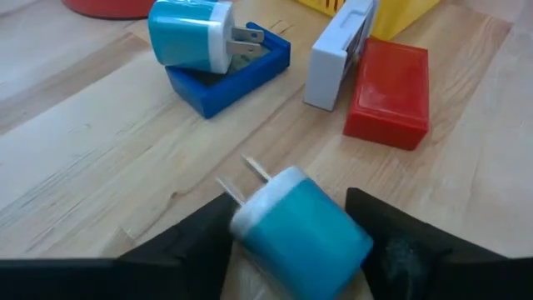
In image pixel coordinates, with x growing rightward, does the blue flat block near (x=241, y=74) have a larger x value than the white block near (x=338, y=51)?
No
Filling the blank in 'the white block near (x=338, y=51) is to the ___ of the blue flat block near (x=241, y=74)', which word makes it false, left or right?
Left
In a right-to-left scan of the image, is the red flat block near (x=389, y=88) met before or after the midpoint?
Before
